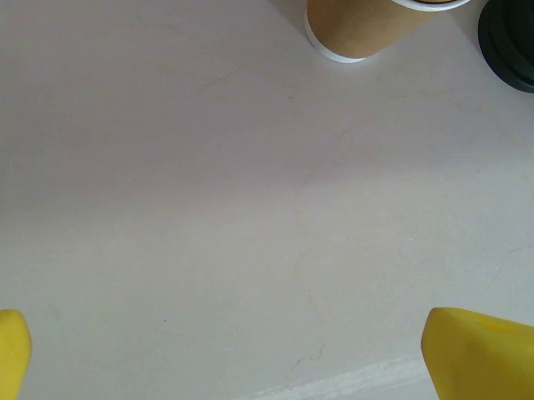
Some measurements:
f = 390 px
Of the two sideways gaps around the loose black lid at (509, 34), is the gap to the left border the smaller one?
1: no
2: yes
1
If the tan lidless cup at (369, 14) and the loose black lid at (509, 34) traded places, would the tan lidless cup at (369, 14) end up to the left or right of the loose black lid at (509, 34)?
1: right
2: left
1
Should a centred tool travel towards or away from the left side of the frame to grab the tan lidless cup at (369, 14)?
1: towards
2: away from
2
